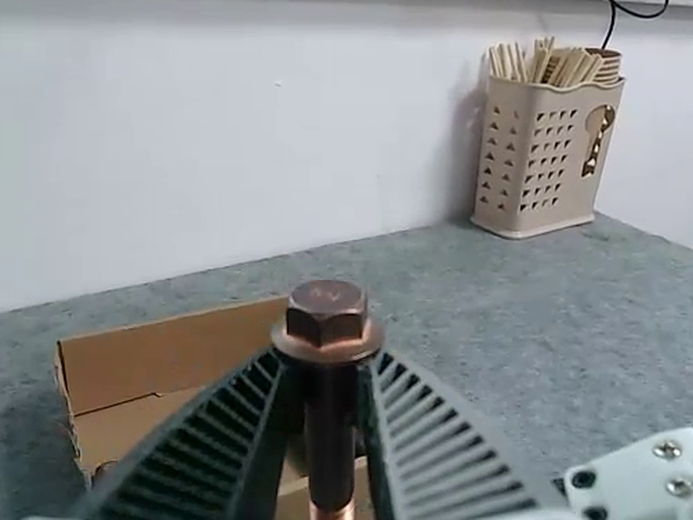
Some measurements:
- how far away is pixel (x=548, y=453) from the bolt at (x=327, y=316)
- The actual distance between the bolt at (x=327, y=316) and pixel (x=548, y=453) is close to 29.2 cm.
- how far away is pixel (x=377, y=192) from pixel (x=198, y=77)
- The actual distance between pixel (x=198, y=77) and pixel (x=377, y=192) is close to 22.6 cm.
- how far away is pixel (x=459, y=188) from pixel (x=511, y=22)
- The actual distance between pixel (x=511, y=22) and pixel (x=459, y=188) is close to 18.2 cm.
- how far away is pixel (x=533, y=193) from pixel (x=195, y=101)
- The actual distance between pixel (x=195, y=101) and pixel (x=533, y=193) is close to 38.0 cm.
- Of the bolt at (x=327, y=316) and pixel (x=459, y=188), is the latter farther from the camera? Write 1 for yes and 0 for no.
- 1
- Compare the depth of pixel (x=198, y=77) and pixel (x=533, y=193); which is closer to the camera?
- Pixel (x=198, y=77) and pixel (x=533, y=193) differ in depth, and the closer of them is pixel (x=198, y=77).
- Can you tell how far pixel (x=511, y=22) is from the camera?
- Pixel (x=511, y=22) lies at roughly 66.9 cm from the camera.
